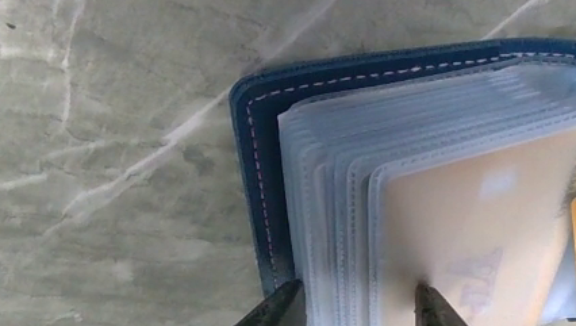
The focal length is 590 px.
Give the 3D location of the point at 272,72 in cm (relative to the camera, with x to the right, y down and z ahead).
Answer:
(-0.3, -1.8, 12.2)

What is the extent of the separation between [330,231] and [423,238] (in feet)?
0.069

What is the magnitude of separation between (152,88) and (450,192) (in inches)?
2.49

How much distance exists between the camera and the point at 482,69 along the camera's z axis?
0.125m

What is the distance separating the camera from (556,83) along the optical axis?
0.123 metres

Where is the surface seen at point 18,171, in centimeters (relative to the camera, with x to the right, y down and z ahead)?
(-5.4, 0.2, 13.0)

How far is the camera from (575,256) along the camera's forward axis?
5.92 inches

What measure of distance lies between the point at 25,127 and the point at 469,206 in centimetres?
9.1

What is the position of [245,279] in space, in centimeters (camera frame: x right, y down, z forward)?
(-1.1, 3.3, 16.5)

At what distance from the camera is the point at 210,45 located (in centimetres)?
11.7

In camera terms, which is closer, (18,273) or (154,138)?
(154,138)

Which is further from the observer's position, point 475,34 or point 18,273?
point 18,273

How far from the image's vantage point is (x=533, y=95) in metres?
0.121

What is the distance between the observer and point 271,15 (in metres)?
0.114

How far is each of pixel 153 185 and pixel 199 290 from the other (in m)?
0.041

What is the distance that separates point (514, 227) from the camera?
0.437 ft

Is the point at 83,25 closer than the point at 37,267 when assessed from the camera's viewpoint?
Yes

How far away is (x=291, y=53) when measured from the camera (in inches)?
4.73

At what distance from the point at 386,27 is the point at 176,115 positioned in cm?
4.6

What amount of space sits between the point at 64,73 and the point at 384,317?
0.089 meters

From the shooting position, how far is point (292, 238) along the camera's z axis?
13.9cm
